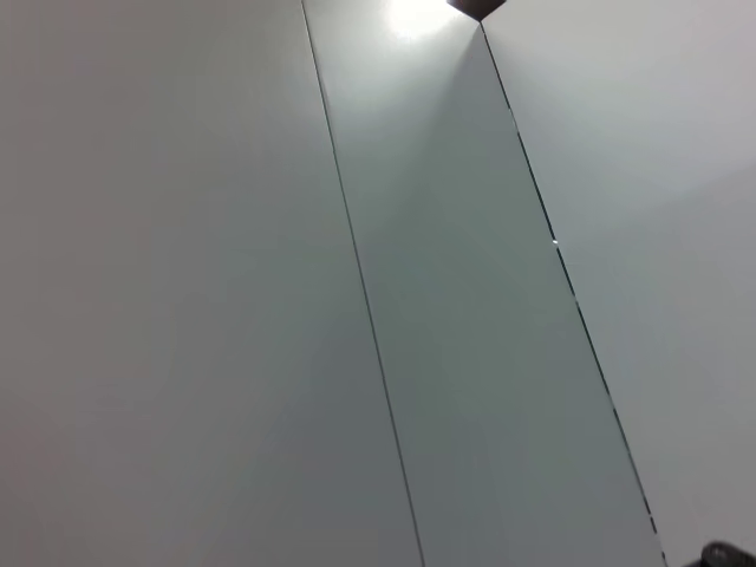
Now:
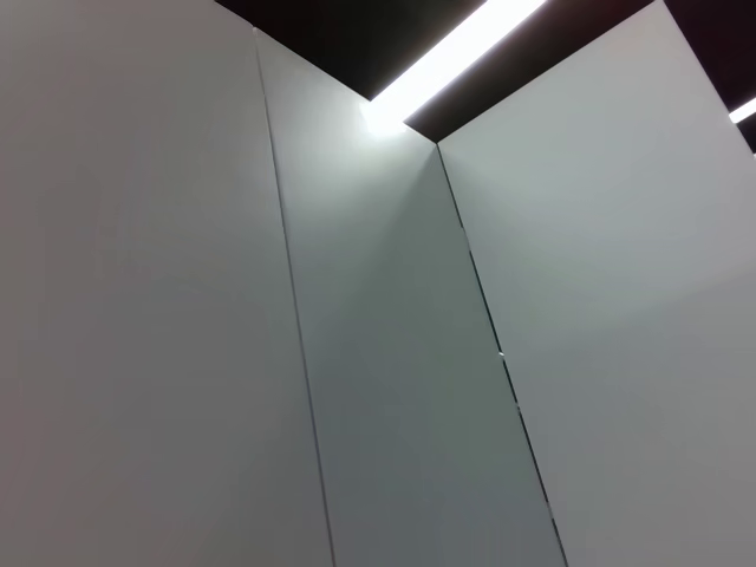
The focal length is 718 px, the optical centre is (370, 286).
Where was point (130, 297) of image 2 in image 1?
[182, 194]
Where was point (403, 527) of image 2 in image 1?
[462, 407]
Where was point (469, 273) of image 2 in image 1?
[519, 157]
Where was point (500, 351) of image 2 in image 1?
[553, 239]
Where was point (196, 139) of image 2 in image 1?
[232, 30]
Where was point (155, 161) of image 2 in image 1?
[193, 55]
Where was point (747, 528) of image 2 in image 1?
out of view
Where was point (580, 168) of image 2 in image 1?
[635, 35]
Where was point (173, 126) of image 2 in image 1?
[207, 18]
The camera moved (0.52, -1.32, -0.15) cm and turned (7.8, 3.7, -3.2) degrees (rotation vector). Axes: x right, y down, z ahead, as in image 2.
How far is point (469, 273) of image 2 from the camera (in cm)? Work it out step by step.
In image 1: (519, 157)
Lens distortion: small
Without the rotation = (519, 157) rotated by (-7.8, -3.7, 3.2) degrees = (473, 264)
Parallax in y = 264 - 273 = -9 px, too small to triangulate
Estimated depth ≈ 114.3 cm
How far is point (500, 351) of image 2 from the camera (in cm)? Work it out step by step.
In image 1: (553, 239)
Lens distortion: small
Without the rotation = (553, 239) rotated by (-7.8, -3.7, 3.2) degrees = (504, 346)
Parallax in y = 346 - 351 = -5 px, too small to triangulate
Estimated depth ≈ 110.6 cm
